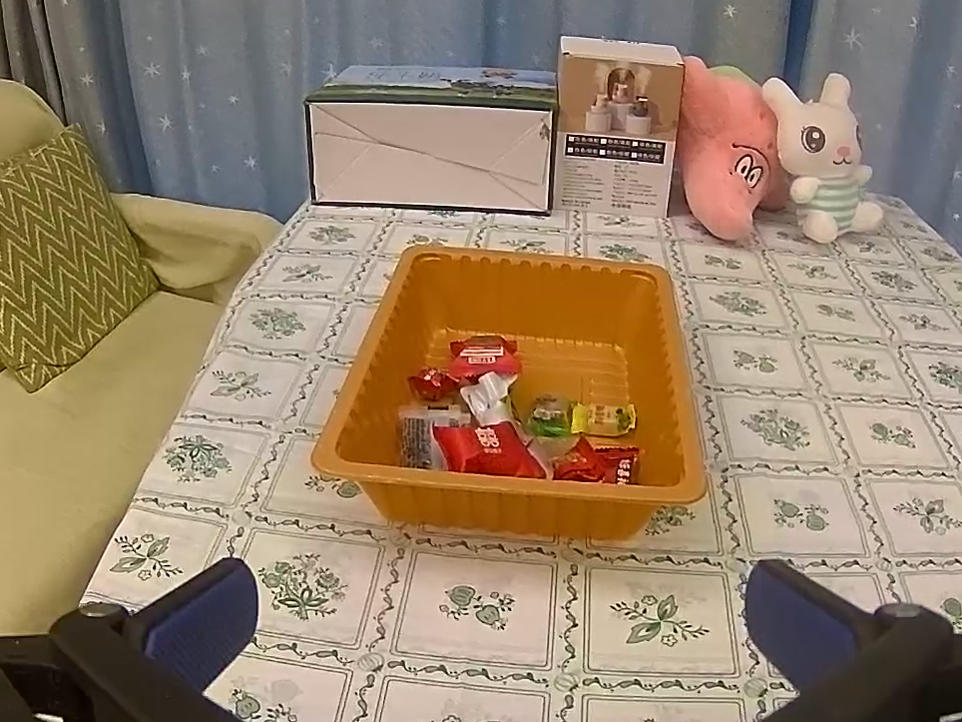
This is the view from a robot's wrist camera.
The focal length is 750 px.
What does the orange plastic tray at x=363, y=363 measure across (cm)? Approximately 21.7 cm
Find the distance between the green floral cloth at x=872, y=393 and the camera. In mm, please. Approximately 572 mm
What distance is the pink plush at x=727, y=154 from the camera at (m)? Approximately 0.794 m
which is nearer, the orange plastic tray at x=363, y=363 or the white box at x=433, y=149 The orange plastic tray
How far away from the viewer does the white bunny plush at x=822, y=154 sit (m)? Approximately 0.749 m
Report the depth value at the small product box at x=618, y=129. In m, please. Approximately 0.783 m
